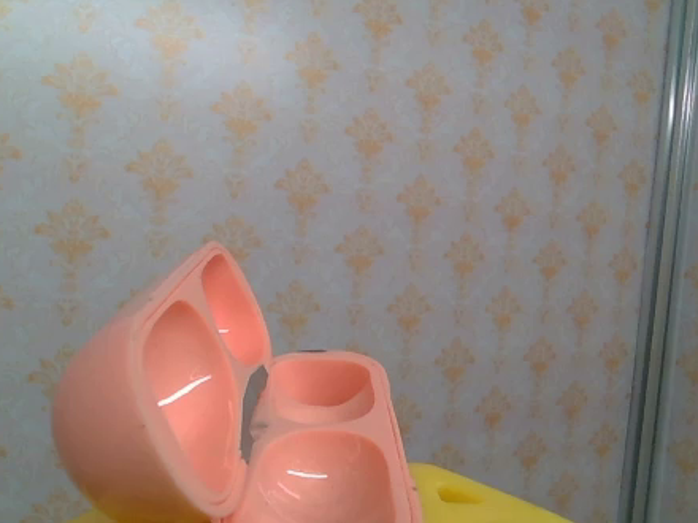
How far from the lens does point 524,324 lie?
793 mm

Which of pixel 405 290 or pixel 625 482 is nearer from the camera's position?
pixel 405 290

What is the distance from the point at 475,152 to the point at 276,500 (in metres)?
0.69

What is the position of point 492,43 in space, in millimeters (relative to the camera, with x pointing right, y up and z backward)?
(165, 252, -731)

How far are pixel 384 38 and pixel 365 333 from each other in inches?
12.24

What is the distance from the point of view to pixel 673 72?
0.88m

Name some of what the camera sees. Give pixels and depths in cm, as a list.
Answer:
- salmon pink charging case [303, 506]: 7.0 cm

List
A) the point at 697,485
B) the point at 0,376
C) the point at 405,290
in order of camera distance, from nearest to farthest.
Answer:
the point at 0,376 → the point at 405,290 → the point at 697,485

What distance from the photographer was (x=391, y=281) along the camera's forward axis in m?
0.68

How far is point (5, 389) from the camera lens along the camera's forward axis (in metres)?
0.49

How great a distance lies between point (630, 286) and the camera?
0.89 meters

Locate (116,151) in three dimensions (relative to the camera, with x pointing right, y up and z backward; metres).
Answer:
(-0.200, 0.095, -0.525)

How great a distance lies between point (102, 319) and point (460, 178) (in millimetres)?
418

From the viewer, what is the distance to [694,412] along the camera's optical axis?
86.0cm

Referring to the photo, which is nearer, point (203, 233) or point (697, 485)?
point (203, 233)

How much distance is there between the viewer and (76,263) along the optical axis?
20.27 inches

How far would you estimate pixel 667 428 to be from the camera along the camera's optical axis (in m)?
0.89

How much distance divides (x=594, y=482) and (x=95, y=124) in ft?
2.60
